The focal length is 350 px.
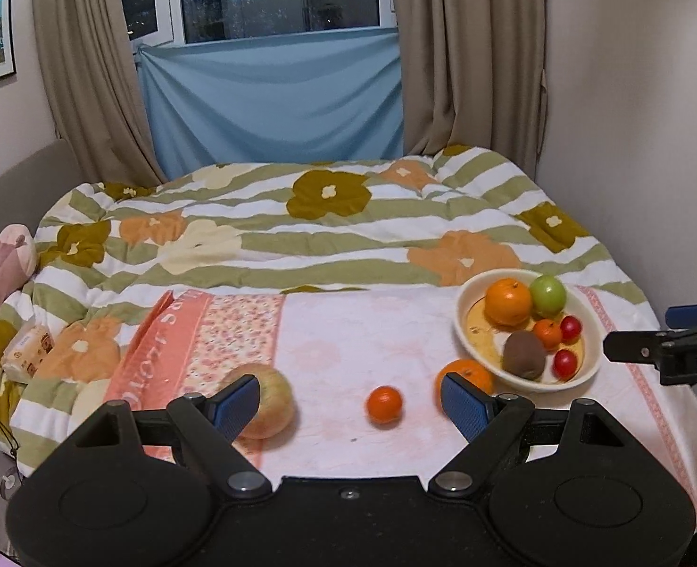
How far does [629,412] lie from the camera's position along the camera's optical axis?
0.291m

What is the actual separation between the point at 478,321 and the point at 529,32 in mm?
1382

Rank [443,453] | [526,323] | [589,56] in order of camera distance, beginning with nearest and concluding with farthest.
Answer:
[443,453] → [526,323] → [589,56]

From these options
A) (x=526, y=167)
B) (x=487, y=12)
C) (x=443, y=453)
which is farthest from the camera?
(x=526, y=167)

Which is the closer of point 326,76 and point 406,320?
point 406,320

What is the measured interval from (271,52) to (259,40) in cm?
7.9

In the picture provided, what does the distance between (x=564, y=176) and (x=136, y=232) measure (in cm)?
159.2

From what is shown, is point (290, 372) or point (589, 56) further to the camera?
point (589, 56)

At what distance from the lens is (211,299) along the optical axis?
0.481 metres

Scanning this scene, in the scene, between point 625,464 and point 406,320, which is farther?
point 406,320

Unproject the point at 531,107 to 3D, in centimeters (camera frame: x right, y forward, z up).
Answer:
(77.6, 122.6, 76.1)

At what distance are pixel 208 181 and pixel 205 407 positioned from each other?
4.279 feet

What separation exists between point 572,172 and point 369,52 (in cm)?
97.3

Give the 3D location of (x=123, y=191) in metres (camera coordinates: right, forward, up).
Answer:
(-0.941, 1.227, 0.397)

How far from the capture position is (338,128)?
58.12 inches

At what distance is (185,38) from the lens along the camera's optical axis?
1.154 metres

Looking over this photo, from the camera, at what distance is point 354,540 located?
0.150ft

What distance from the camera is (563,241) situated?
851 mm

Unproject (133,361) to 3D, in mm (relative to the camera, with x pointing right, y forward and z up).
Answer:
(-248, 344, -87)

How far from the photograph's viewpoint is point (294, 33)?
3.952 feet

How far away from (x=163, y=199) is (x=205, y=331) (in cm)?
100.4

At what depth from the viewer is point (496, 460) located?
0.066 m

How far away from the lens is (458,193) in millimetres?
1003
